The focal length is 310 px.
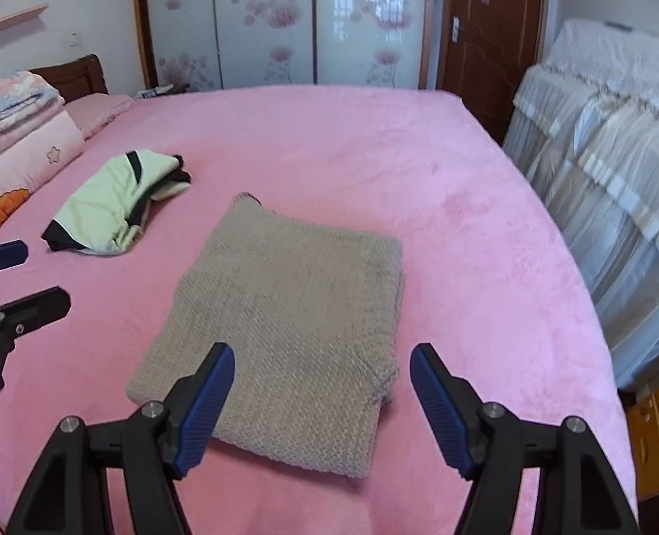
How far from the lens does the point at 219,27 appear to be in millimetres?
1558

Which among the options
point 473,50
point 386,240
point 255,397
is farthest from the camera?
point 473,50

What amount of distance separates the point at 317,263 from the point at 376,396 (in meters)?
0.171

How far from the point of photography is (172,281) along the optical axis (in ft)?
1.326

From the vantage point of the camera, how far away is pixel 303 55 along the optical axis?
1.691 m

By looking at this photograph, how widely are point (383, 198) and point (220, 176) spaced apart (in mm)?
352

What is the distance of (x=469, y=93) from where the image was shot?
86.26 inches

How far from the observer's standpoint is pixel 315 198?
1.805 feet

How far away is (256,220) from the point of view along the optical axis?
41.2cm

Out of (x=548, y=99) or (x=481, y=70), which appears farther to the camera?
(x=481, y=70)

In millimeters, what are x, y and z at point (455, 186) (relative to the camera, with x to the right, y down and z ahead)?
(257, -163, 580)

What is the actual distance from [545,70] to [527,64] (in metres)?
1.225

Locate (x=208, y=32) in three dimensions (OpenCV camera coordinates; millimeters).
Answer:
(-840, -1648, 1586)

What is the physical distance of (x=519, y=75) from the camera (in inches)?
76.69

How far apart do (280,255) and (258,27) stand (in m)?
2.020

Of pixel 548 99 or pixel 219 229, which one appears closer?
pixel 219 229

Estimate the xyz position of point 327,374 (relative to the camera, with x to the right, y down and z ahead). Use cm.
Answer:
(-0.1, 9.3, 25.8)

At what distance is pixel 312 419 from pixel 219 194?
0.478m

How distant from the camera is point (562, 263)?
0.421 m

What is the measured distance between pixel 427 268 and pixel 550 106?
133.3 cm

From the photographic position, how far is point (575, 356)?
304mm

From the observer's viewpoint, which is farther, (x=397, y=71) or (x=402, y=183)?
(x=397, y=71)

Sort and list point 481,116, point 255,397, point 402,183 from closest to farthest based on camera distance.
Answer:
point 255,397
point 402,183
point 481,116
